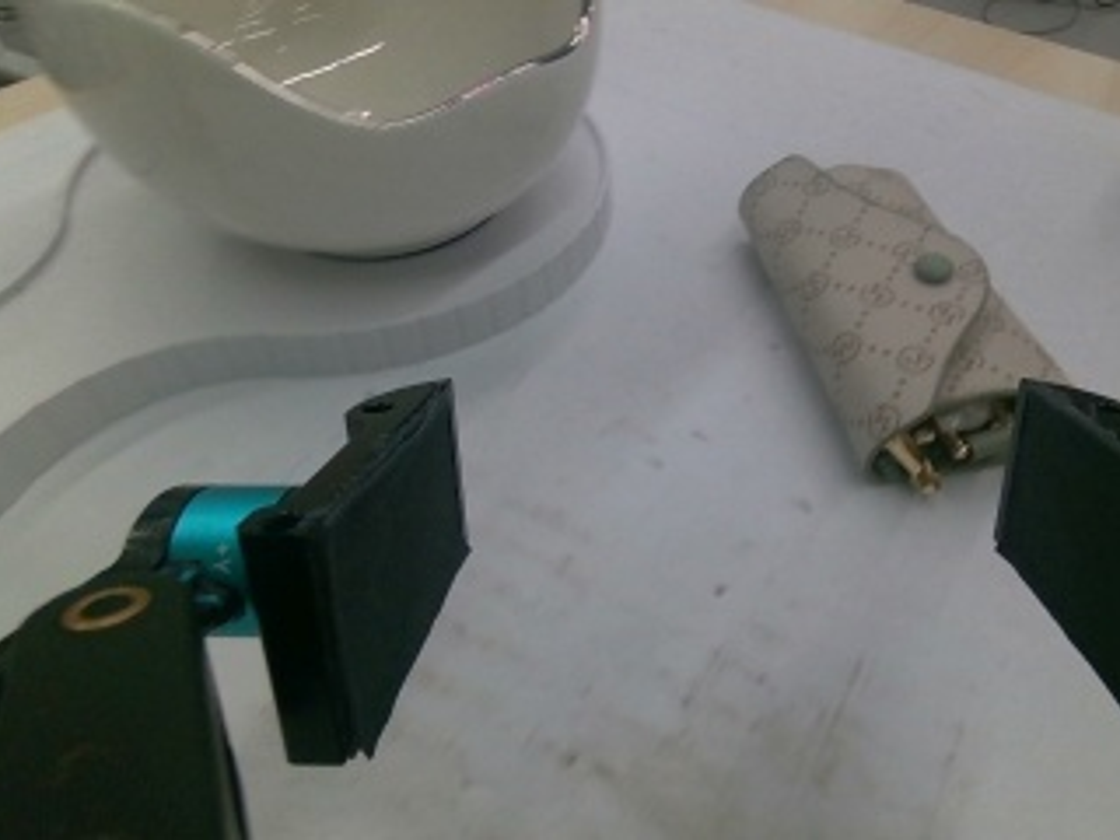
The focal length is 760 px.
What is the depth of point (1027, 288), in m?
0.252
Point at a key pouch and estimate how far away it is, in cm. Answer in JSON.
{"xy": [925, 351], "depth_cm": 18.5}
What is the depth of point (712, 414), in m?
0.205
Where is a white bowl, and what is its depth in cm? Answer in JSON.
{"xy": [348, 124], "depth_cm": 15.8}
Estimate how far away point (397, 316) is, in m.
0.202
